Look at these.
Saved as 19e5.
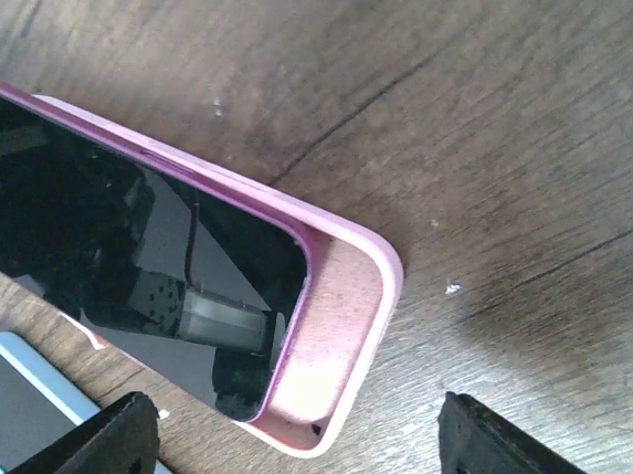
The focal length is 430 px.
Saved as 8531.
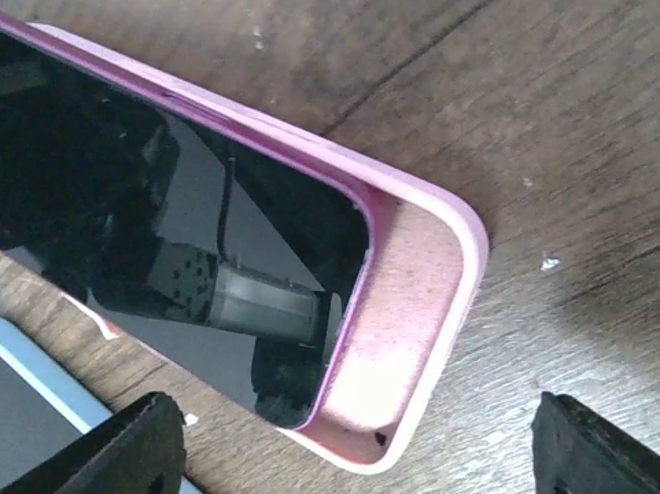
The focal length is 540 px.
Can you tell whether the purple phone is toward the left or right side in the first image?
Left
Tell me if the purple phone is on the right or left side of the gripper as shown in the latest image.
Left
